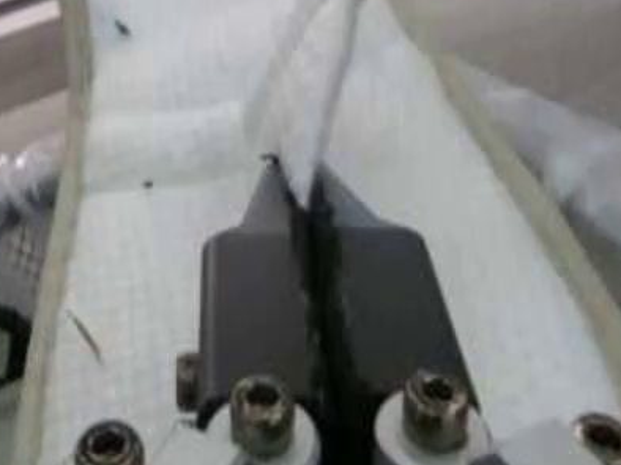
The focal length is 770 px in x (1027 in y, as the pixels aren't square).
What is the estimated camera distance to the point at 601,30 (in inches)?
70.24

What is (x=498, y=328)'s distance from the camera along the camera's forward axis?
0.138 m

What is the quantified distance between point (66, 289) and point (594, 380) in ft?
0.310

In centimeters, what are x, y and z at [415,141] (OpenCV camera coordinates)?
(2.1, -1.4, 16.2)

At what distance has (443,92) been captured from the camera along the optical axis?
0.174 m

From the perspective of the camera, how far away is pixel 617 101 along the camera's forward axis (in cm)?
137.3

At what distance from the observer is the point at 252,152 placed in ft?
0.510

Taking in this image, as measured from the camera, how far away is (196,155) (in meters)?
0.157

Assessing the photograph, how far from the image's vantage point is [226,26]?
0.177 metres

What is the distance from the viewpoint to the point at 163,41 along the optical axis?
178 millimetres

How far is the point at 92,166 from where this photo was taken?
15.8 cm

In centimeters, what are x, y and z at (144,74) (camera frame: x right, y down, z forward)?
(-3.8, -2.7, 17.0)

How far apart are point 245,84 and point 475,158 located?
0.163ft

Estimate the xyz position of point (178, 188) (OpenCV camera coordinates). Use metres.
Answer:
(-0.027, -0.007, 0.155)
